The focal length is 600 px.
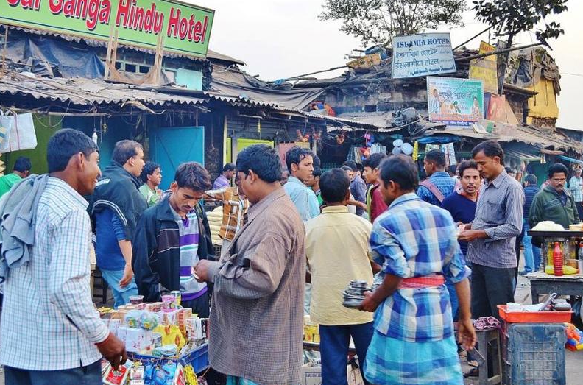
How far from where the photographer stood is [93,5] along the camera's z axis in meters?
14.2

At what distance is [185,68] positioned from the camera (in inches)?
697

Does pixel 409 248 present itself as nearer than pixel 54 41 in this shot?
Yes

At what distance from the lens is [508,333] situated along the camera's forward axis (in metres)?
5.21

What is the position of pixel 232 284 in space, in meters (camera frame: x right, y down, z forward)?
(-0.31, 0.48, 3.16)

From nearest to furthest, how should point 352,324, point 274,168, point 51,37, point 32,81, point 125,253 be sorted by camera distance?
point 274,168
point 352,324
point 125,253
point 32,81
point 51,37

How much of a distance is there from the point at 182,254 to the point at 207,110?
754cm

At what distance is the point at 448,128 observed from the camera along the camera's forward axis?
63.7 feet

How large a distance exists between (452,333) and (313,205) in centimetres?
296

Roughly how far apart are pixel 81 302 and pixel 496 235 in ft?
13.2

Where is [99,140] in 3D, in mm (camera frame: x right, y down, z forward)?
(-3846, -1045, 12086)

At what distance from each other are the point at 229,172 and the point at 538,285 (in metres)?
5.93

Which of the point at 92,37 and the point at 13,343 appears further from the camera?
the point at 92,37

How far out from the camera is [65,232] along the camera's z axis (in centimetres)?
276

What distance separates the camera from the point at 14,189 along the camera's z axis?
302 centimetres

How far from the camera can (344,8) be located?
28.2 m

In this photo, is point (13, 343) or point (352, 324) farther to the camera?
point (352, 324)

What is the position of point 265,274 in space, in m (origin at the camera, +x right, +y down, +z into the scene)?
(-0.13, 0.42, 3.09)

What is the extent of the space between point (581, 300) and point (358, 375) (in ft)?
11.9

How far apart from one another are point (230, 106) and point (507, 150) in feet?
37.9

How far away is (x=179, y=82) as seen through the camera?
57.3ft

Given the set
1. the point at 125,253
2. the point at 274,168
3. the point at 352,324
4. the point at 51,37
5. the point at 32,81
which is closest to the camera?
the point at 274,168

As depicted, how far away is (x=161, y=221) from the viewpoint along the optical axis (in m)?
4.58
